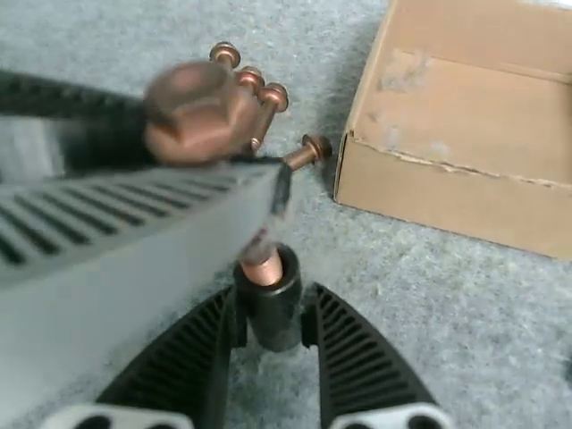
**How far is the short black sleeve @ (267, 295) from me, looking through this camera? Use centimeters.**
It's roughly 11.1 cm from the lens.

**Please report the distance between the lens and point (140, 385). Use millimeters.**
81 mm.

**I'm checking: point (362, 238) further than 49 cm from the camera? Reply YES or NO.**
NO

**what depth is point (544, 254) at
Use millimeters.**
That's 200 mm.

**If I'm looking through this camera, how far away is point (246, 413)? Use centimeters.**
Roughly 15.8 cm from the viewpoint.

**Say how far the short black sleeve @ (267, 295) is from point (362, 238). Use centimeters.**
Approximately 10.6 cm.

